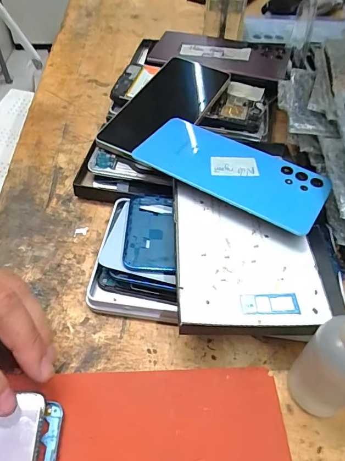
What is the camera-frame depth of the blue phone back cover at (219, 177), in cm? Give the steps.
Opposite edges: (153, 133), (320, 210)
Actual size across the view ≈ 15.2 cm
Size in the image = √((320 - 153)² + (210 - 133)²) = 184 px
Focal length ≈ 360 px
Distance = focal length · actual size / size in the image = 360 · 15.2 / 184 = 29.7 cm
